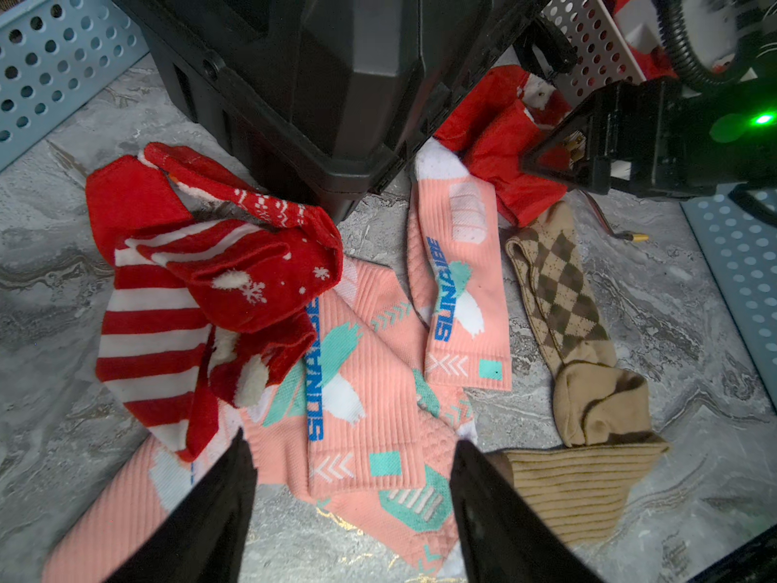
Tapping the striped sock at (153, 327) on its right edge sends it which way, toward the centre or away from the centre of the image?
Away from the centre.

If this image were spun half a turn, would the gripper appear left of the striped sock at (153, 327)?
Yes.

